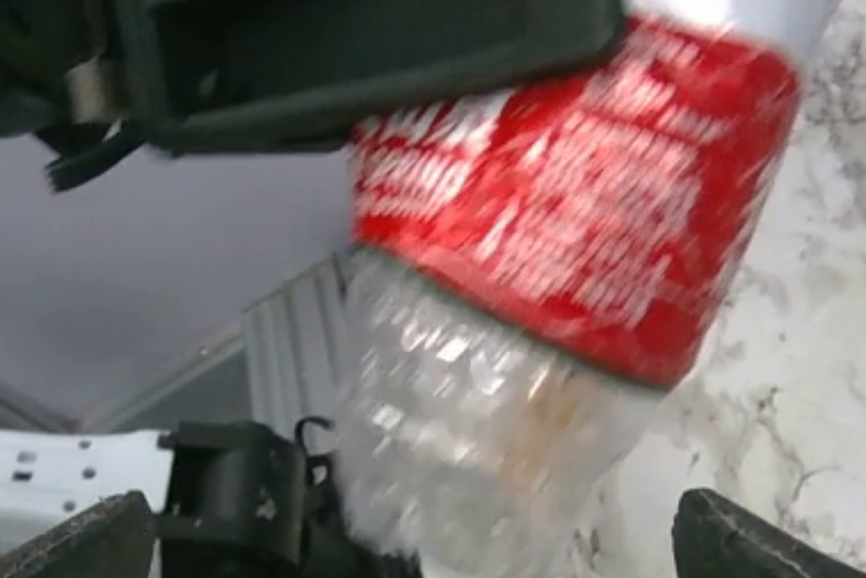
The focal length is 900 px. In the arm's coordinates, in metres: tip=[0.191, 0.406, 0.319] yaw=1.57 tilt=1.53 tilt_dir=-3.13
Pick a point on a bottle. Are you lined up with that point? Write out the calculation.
Bottle: at (556, 227)
Where the gripper would land, going straight down: (410, 513)
Error right in the image ≈ 0.039 m
Error up in the image ≈ 0.024 m
Image right, in the arm's axes = (cos(yaw), sin(yaw)) = (cos(1.57), sin(1.57)) = (0.001, 1.000)
Image up, in the arm's axes = (-sin(yaw), cos(yaw)) = (-1.000, 0.001)
Move = error right × image right + error up × image up = 0.039 × (0.001, 1.000) + 0.024 × (-1.000, 0.001) = (-0.024, 0.039) m
Goal = tip + move = (0.191, 0.406) + (-0.024, 0.039) = (0.167, 0.445) m
Length of the move = √((-0.024)² + 0.039²) = 0.046 m
Lined up (within 0.02 m)? 0.046 ≥ 0.02, so no
